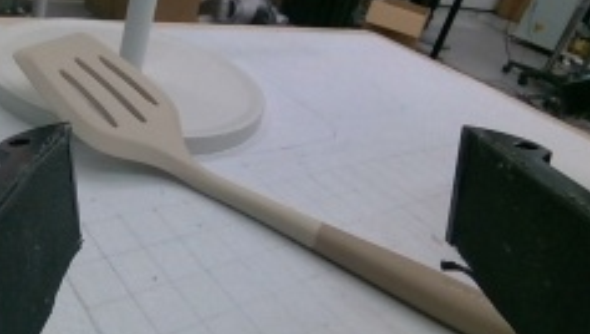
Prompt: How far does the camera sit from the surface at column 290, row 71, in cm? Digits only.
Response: 53.5

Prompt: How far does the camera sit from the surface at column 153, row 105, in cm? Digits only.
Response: 32.2

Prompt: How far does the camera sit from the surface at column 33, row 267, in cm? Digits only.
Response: 7.5

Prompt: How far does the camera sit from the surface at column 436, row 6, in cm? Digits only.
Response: 375.4

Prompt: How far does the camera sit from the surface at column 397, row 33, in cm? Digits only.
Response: 284.6

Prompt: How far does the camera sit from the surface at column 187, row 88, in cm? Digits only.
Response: 38.8

